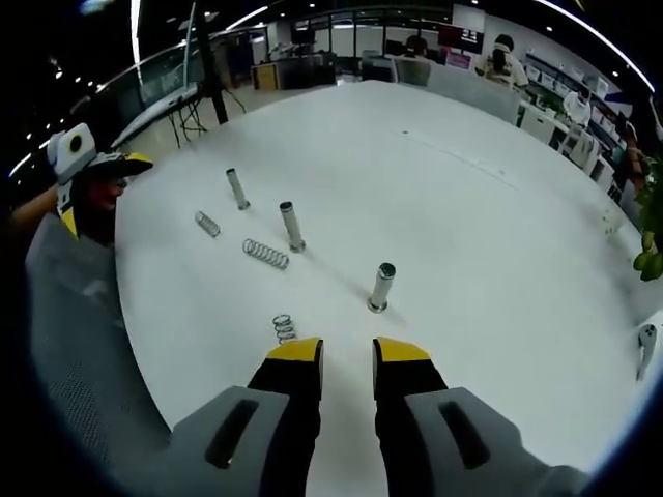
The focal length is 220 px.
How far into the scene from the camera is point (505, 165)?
0.35 metres

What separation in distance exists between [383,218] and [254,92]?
6110 mm

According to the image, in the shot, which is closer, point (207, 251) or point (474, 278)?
point (474, 278)

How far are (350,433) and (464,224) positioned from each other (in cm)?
25.2

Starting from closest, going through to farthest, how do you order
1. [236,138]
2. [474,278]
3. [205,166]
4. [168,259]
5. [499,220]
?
1. [474,278]
2. [168,259]
3. [499,220]
4. [205,166]
5. [236,138]

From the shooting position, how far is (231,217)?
0.847 ft

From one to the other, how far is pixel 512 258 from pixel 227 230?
34.8cm

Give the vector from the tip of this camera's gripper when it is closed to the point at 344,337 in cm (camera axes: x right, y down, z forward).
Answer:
(-0.1, 1.1, 3.9)

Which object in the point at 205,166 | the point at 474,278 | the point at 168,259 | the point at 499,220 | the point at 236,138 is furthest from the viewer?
the point at 236,138

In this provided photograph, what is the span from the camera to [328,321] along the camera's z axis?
174 millimetres

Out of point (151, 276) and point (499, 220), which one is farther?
point (499, 220)

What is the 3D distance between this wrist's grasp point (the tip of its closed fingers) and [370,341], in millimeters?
44

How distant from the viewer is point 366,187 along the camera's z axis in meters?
0.28

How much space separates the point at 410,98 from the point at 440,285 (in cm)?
75.7

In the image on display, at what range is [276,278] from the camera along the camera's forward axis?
20.2cm

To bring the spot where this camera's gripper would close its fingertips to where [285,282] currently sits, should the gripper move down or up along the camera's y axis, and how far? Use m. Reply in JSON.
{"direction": "up", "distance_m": 0.028}

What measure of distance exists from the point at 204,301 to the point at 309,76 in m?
5.25

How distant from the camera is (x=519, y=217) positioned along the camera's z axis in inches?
9.82

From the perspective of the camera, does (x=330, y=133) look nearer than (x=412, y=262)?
No

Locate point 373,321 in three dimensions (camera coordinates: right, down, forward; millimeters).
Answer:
(27, 62, 172)

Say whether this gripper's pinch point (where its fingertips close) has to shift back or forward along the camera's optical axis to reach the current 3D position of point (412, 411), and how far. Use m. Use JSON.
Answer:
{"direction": "back", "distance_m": 0.076}

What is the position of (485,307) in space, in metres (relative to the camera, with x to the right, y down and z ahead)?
(0.139, 0.059, 0.171)

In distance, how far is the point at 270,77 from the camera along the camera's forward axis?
382.1 cm

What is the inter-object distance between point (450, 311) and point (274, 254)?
176 mm

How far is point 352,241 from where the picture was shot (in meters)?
0.23

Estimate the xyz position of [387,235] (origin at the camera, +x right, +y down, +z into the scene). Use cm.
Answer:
(5.1, -1.1, 23.1)

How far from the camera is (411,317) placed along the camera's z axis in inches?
6.79
